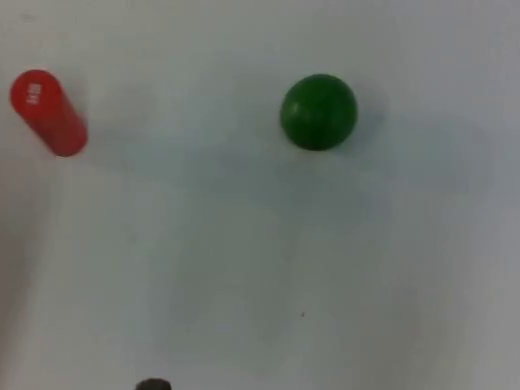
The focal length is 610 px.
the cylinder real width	2.6 centimeters.
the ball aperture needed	4.4 centimeters.
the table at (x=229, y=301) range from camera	36.6 centimeters.
